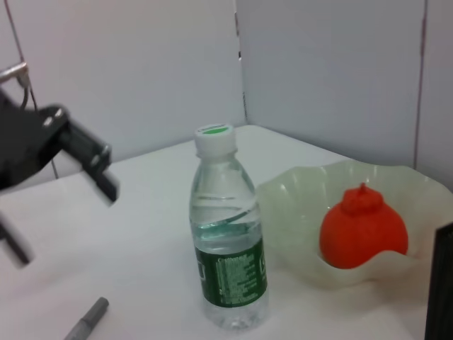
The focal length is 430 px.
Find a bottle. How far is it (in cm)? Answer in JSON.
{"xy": [226, 237], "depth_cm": 33.4}
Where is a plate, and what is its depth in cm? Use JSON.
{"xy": [297, 205], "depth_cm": 52.3}
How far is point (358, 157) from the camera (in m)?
0.704
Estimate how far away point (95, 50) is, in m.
0.733
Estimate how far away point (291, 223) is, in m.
0.505
